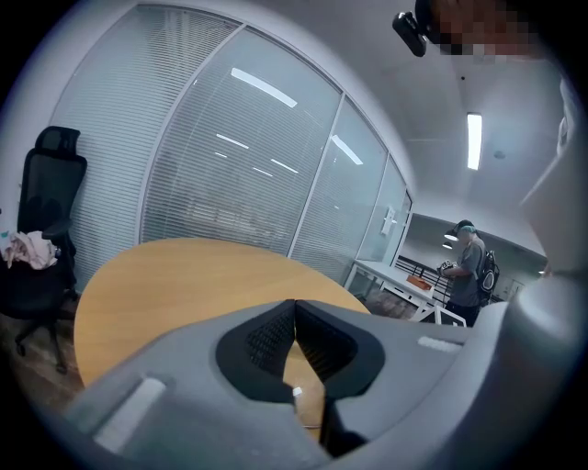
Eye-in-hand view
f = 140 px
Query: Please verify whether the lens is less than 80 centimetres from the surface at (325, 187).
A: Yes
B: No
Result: B
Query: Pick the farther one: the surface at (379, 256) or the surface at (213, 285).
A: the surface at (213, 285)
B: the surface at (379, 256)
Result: B
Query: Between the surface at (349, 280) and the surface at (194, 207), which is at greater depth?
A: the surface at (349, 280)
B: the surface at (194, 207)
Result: A
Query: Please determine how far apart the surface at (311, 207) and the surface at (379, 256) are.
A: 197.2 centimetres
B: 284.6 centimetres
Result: A
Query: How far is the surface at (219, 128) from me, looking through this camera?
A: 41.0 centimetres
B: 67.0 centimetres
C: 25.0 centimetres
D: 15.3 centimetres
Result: B
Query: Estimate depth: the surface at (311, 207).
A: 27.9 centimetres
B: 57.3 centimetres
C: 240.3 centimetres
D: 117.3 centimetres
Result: D
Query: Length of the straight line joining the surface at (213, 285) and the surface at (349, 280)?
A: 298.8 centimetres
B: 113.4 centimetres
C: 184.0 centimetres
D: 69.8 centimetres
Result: C
